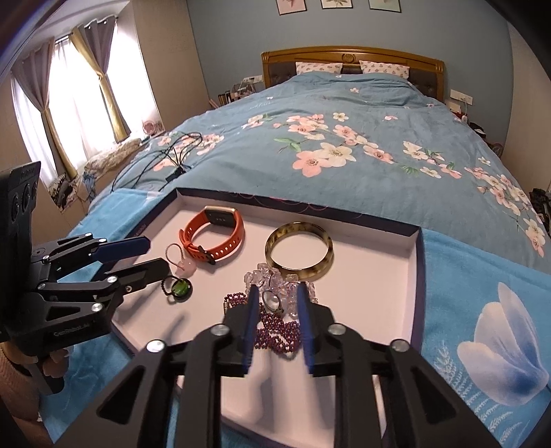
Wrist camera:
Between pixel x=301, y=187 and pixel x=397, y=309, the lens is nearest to pixel x=397, y=309.
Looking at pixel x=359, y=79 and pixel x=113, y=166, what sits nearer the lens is pixel x=359, y=79.
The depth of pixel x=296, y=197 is 39 cm.
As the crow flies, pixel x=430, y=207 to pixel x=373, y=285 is 27 cm.
